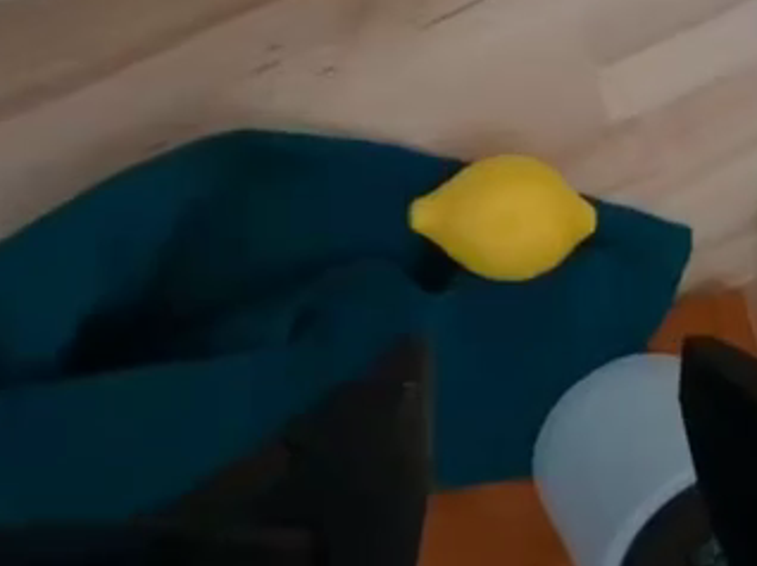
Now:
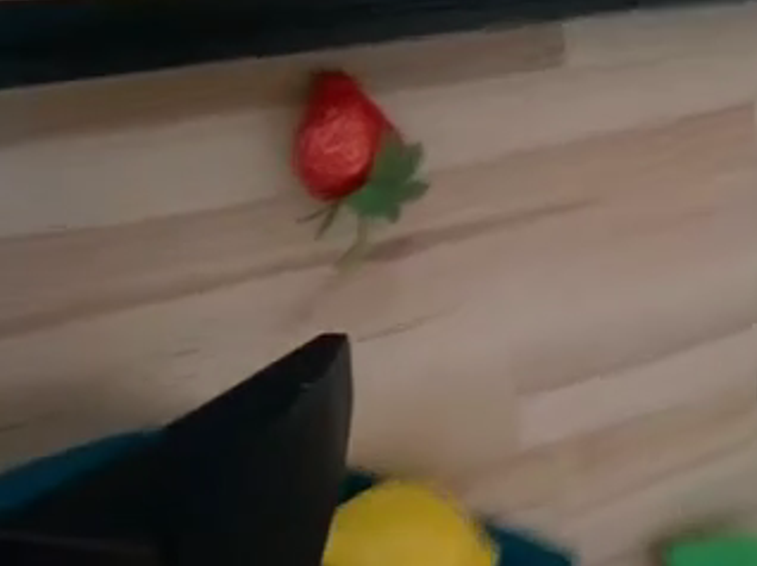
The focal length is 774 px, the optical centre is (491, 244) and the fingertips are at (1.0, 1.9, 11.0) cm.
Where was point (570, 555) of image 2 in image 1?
[682, 226]
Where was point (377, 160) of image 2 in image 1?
out of view
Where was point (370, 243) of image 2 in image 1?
out of view
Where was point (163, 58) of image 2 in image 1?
out of view
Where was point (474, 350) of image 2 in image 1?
[537, 25]
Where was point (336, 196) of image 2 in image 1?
out of view
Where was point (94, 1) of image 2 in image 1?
out of view
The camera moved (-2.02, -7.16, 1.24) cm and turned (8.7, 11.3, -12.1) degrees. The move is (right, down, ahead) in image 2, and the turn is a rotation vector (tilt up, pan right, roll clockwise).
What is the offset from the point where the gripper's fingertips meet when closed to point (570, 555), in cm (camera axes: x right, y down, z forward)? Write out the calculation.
Same point in image 1: (682, 226)
Lens distortion: small
Without the rotation = (682, 226) rotated by (-8.7, -11.3, 12.1) degrees = (515, 366)
Shift in y = 366 - 555 = -189 px
Pixels from centre = 366 - 244 = 122 px
Depth = (focal length * move down - pixels from centre * move ahead) / shift = (774 * (-7.16) - 122 * 1.24) / (-189) = (-5541.84 - 151.28) / (-189) = -5693.12 / (-189) = 30.1 cm
Right of the camera = (x - centre x) * depth / focal length = (570 - 491) * 30.1 / 774 = 3.1 cm
Down from the camera = (y - centre y) * depth / focal length = (555 - 244) * 30.1 / 774 = 12.1 cm
Offset = (right, down, depth) - fingertips = (3.1, 12.1, 30.1) - (1.0, 1.9, 11.0) = (2.1, 10.2, 19.1) cm
Between the fingers? no
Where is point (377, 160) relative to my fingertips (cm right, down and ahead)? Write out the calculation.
Same point in image 1: out of view, so can't triangulate
Depth by eye ≈ 20.6 cm
Right of the camera = (x - centre x) * depth / focal length = (377 - 491) * 20.6 / 774 = -3.0 cm
Down from the camera = (y - centre y) * depth / focal length = (160 - 244) * 20.6 / 774 = -2.2 cm
Offset = (right, down, depth) - fingertips = (-3.0, -2.2, 20.6) - (1.0, 1.9, 11.0) = (-4.0, -4.1, 9.6) cm
Between the fingers? no
